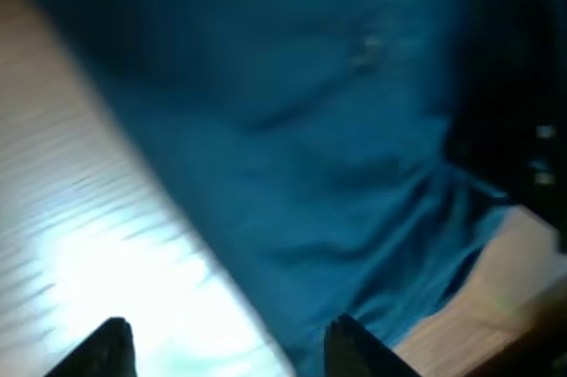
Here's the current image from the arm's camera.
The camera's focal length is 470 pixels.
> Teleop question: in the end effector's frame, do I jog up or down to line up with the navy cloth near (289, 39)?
up
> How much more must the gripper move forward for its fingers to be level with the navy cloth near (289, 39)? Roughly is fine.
16 cm
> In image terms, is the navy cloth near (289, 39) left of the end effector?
no
